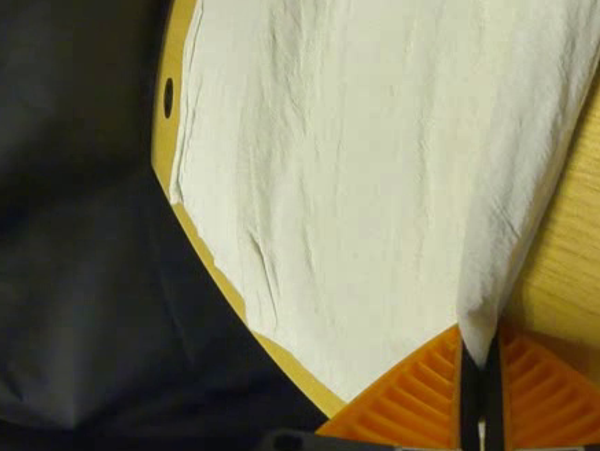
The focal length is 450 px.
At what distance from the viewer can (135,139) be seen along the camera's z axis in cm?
72.0

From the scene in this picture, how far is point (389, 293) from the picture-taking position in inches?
6.40

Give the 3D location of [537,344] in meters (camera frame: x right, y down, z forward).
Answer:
(0.062, 0.041, 0.107)

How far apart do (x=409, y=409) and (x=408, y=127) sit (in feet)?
0.317

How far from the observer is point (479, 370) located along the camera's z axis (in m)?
0.110

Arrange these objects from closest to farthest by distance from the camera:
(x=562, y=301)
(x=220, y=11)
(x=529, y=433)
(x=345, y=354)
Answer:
(x=529, y=433) < (x=562, y=301) < (x=345, y=354) < (x=220, y=11)

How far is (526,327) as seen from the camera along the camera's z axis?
11.4cm

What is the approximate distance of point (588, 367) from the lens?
9.8 centimetres

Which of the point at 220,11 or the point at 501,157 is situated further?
the point at 220,11

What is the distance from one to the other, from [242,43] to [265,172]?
0.100 metres

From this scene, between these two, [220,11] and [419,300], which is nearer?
[419,300]

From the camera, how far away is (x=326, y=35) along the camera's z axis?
17.5 centimetres

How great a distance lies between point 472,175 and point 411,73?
4.6cm

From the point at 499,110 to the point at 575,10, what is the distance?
0.036 metres

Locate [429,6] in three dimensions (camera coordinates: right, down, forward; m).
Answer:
(0.037, -0.079, 0.120)

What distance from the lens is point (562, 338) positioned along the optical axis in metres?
0.103

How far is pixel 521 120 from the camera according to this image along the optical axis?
0.309ft

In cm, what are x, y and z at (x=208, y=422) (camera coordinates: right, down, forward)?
(-19.5, 37.7, 68.4)

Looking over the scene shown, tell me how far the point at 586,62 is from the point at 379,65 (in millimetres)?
82

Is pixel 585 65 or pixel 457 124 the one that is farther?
pixel 457 124

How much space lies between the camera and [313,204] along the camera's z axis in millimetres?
200

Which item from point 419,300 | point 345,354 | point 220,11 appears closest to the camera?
point 419,300

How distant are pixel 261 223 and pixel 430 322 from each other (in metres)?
0.136
